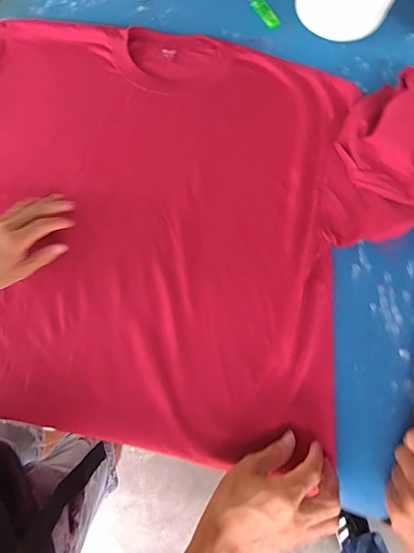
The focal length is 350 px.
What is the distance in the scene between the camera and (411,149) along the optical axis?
49.1cm

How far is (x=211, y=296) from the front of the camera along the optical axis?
47.2 cm

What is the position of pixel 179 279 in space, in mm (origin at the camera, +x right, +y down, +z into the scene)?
(-37, -3, 468)

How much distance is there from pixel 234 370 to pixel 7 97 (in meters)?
0.549

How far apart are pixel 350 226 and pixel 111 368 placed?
1.208 ft

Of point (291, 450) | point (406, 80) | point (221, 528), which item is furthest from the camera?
point (406, 80)

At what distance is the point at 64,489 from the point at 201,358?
301 millimetres

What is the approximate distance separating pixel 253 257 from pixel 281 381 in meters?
0.152

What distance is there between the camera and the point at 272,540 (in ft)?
1.296

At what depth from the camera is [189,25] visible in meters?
0.560

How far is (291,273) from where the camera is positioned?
472 millimetres

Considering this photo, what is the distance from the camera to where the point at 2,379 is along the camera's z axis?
17.51 inches

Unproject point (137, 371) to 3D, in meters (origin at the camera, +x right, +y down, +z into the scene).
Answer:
(-0.086, 0.109, 0.456)

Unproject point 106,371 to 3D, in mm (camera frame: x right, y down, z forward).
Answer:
(-125, 109, 453)

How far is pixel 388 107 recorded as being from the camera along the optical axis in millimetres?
490

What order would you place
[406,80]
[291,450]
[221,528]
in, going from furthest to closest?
[406,80] > [291,450] > [221,528]

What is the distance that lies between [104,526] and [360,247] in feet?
3.849

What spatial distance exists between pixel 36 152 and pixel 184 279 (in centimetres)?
31.5

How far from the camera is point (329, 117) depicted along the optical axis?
0.517 metres

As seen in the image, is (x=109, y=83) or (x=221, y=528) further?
(x=109, y=83)

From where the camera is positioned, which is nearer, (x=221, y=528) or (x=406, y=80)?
(x=221, y=528)

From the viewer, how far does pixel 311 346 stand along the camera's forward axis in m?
0.466

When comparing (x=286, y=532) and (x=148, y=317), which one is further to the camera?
(x=148, y=317)
